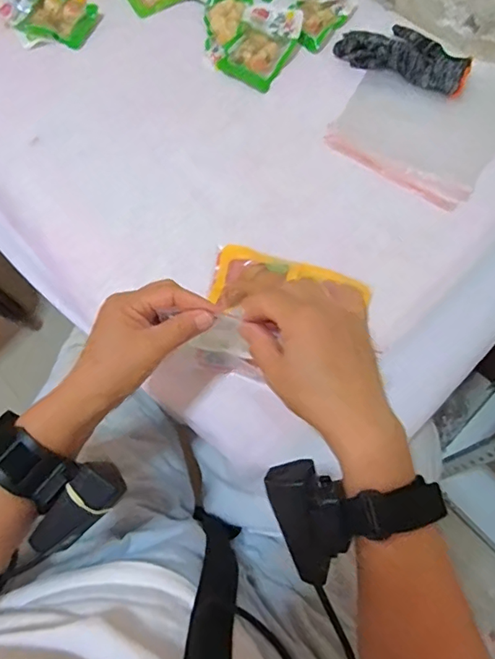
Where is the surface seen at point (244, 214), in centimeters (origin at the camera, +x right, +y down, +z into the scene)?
(-0.3, -12.8, 54.2)

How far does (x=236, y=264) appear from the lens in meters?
0.495

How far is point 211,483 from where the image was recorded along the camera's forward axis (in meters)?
0.557

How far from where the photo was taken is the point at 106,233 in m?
0.510

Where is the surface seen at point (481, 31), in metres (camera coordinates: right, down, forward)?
(0.312, -0.397, 0.650)

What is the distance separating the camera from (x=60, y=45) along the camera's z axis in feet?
2.031

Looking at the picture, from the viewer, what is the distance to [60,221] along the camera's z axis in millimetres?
517

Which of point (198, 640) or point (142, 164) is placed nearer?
point (198, 640)

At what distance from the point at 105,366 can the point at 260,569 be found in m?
0.243

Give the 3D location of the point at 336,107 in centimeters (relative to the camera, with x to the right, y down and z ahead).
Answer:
(11.0, -27.3, 60.0)

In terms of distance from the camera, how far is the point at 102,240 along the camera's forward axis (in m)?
0.507

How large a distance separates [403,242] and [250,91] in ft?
0.910

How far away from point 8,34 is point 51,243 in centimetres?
31.7

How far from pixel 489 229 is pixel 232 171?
29.5 centimetres

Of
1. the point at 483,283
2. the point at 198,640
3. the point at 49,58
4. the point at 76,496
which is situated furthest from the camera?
the point at 49,58

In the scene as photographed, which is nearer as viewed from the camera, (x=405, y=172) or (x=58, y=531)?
(x=58, y=531)

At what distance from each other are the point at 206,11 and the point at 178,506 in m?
0.630

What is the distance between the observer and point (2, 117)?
56.2 centimetres

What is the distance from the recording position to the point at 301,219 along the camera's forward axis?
1.791 ft

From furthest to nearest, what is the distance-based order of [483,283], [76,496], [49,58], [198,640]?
[49,58]
[483,283]
[76,496]
[198,640]

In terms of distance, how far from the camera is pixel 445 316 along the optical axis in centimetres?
50.4

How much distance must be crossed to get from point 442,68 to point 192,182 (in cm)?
35.0

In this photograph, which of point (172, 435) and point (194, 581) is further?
point (172, 435)
